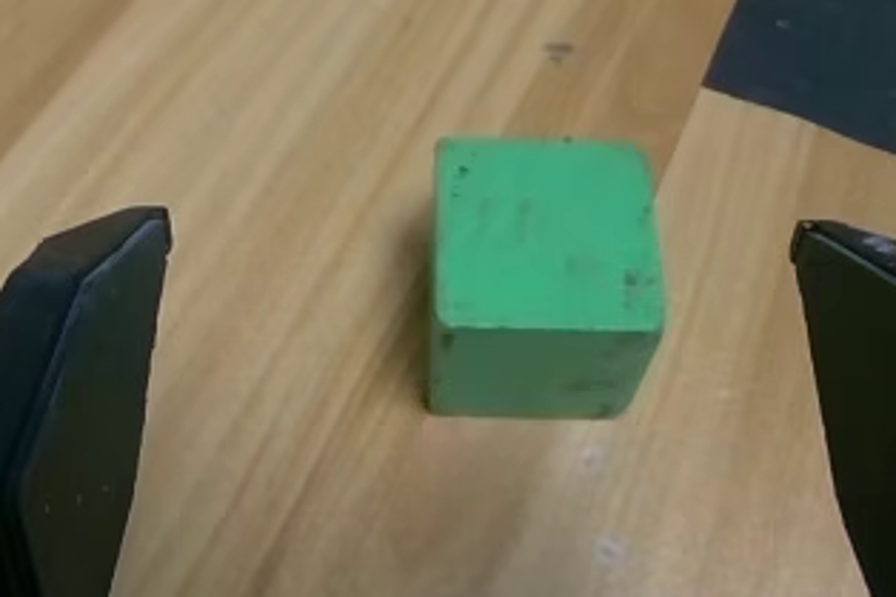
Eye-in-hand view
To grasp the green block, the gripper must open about 39 mm.
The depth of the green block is 191 mm.
